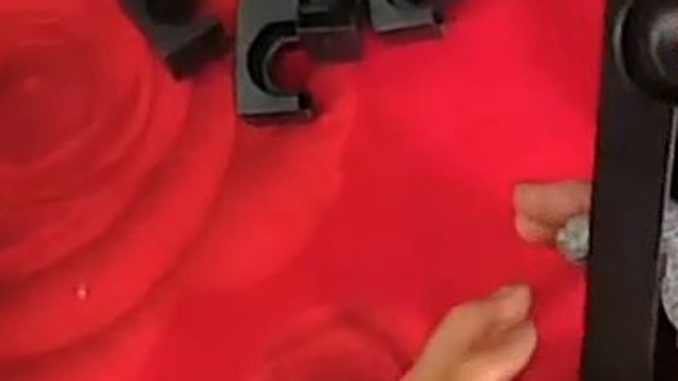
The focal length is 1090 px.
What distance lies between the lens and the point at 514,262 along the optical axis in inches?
17.45

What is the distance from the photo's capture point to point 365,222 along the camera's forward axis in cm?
47.0

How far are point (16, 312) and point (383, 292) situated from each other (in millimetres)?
153

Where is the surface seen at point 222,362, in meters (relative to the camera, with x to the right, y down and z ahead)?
(-0.046, 0.069, 0.450)

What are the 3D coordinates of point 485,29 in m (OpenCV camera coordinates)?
(0.068, -0.075, 0.501)

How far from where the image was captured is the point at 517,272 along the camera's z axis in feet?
1.447

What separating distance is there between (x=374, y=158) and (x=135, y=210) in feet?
0.353

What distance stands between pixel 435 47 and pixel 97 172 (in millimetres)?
162

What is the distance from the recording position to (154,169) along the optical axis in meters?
0.501

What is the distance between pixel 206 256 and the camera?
0.477 metres

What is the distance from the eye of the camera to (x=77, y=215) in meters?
0.495

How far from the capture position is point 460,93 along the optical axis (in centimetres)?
48.7

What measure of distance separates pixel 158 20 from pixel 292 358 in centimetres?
17.1

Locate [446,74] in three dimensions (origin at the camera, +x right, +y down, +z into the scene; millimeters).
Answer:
(49, -53, 492)

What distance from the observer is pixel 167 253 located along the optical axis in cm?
48.1

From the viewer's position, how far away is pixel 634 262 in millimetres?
326

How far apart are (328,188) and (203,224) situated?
5.6cm
